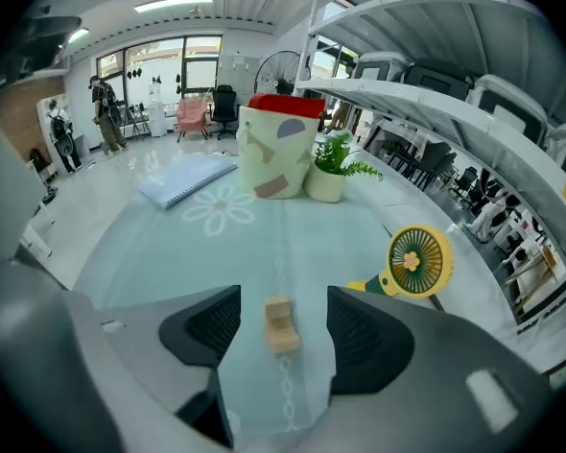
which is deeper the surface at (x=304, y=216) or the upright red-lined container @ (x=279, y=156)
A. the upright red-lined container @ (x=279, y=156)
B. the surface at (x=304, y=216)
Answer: B.
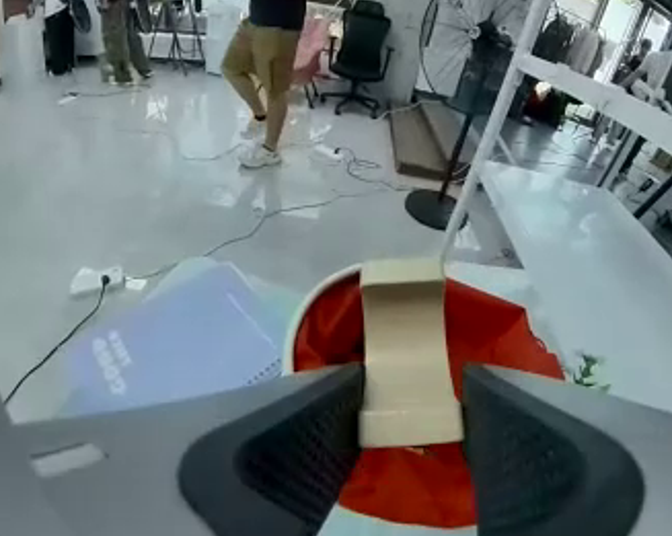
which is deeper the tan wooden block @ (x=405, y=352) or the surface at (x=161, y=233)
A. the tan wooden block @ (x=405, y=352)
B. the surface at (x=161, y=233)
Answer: B.
